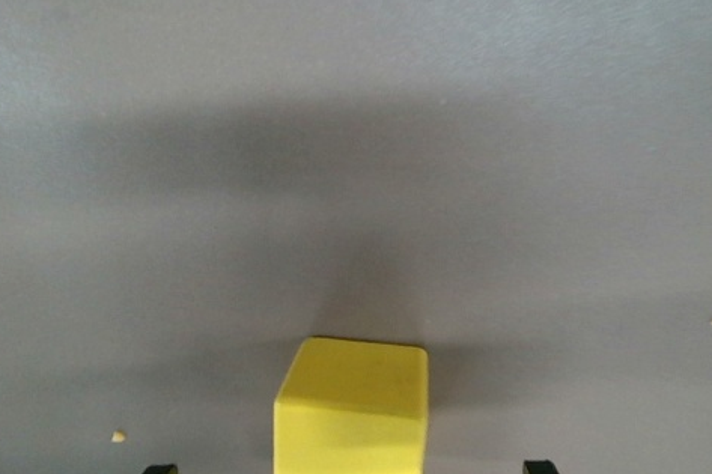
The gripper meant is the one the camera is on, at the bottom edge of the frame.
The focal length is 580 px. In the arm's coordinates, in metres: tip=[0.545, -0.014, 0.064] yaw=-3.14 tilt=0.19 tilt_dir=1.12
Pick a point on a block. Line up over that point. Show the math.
Block: at (352, 425)
Spot straight below the gripper: (363, 419)
Error right in the image ≈ -0.004 m
Error up in the image ≈ -0.002 m
Image right, in the arm's axes = (cos(yaw), sin(yaw)) = (cos(-3.14), sin(-3.14)) = (-1.000, -0.002)
Image up, in the arm's axes = (-sin(yaw), cos(yaw)) = (0.002, -1.000)
Move = error right × image right + error up × image up = -0.004 × (-1.000, -0.002) + (-0.002) × (0.002, -1.000) = (0.004, 0.002) m
Target = tip + move = (0.545, -0.014) + (0.004, 0.002) = (0.549, -0.012) m
Distance to move = √(0.004² + 0.002²) = 0.004 m
Lined up already (within 0.02 m)? 0.004 < 0.02, so yes
